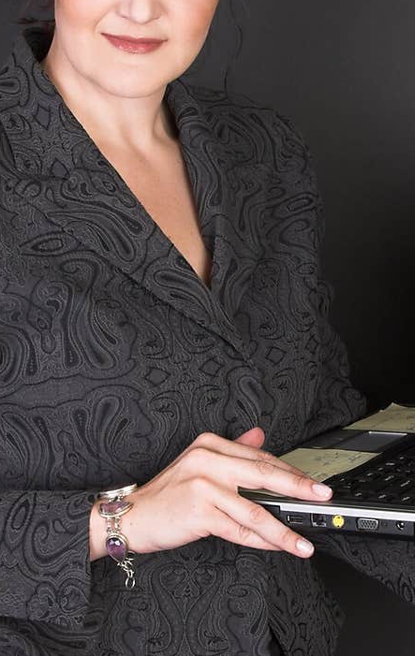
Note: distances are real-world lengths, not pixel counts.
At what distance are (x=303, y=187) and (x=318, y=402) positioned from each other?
0.30 m

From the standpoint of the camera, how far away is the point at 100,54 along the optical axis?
1.72 meters

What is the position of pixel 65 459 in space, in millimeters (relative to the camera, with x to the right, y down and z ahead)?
(-157, 145, 1627)

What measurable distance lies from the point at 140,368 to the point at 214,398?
0.34 feet

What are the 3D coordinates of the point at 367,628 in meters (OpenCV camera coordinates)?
(0.30, 0.56, 2.71)

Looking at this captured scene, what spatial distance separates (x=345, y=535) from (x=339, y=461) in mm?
216

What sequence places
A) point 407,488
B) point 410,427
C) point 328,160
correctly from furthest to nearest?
point 328,160 > point 410,427 > point 407,488

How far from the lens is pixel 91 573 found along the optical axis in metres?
1.58

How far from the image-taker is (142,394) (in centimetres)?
164

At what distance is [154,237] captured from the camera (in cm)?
168

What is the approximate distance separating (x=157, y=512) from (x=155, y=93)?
634 millimetres

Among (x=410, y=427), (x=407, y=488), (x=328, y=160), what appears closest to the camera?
(x=407, y=488)

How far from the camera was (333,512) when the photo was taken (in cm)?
141

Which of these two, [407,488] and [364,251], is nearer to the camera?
[407,488]

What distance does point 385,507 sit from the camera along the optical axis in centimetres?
141

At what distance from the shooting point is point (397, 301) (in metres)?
2.60

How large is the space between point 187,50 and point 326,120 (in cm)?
85

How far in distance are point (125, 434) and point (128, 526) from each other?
0.17 metres

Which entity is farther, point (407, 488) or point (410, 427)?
point (410, 427)

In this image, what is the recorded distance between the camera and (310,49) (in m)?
2.55

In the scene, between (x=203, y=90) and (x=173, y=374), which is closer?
(x=173, y=374)

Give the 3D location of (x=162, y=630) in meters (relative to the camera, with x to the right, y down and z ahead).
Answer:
(-0.05, 0.35, 1.68)

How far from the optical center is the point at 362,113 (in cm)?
257
